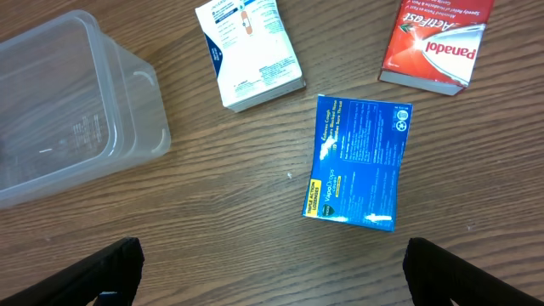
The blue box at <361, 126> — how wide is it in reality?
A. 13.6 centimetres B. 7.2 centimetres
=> B.
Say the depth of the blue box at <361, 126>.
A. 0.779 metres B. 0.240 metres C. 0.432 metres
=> B.
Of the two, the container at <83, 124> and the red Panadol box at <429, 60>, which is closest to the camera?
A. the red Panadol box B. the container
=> A.
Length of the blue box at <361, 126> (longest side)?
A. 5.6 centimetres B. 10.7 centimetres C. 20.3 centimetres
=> B.
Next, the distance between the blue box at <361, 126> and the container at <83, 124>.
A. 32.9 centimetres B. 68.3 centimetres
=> A.
